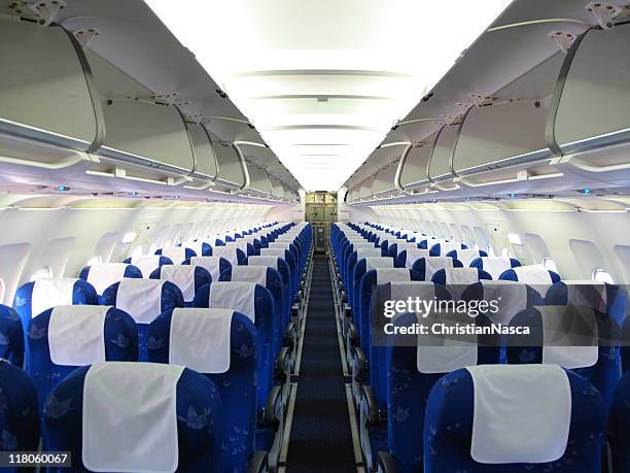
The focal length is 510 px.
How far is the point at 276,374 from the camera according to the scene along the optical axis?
4703 millimetres

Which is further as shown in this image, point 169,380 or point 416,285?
point 416,285

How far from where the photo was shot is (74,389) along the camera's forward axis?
178 cm

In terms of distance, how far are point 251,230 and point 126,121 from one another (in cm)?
1758

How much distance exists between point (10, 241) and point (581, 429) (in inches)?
228

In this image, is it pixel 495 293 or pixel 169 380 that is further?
pixel 495 293

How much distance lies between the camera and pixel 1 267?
569cm

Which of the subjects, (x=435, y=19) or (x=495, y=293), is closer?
(x=435, y=19)

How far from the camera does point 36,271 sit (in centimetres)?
650

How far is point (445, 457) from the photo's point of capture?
180cm

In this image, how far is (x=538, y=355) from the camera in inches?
124

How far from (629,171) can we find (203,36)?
2.25 metres

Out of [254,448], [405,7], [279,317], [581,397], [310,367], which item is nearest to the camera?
[581,397]

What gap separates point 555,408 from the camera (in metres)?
1.77

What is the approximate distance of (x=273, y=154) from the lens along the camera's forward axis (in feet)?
27.3

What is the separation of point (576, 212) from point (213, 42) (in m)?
5.42

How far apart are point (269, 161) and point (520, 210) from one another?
4.58 m

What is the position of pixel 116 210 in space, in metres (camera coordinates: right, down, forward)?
(-3.27, -0.42, 8.35)

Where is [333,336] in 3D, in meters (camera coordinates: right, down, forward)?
(0.33, 1.83, 9.29)

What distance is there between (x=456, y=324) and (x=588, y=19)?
5.85ft

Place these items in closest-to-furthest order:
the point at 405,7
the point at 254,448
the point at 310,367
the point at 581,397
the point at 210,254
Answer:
the point at 581,397 → the point at 405,7 → the point at 254,448 → the point at 310,367 → the point at 210,254

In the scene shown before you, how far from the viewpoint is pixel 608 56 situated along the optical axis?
2428 mm

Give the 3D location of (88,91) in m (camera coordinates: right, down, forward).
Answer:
(-1.21, -0.77, 2.70)
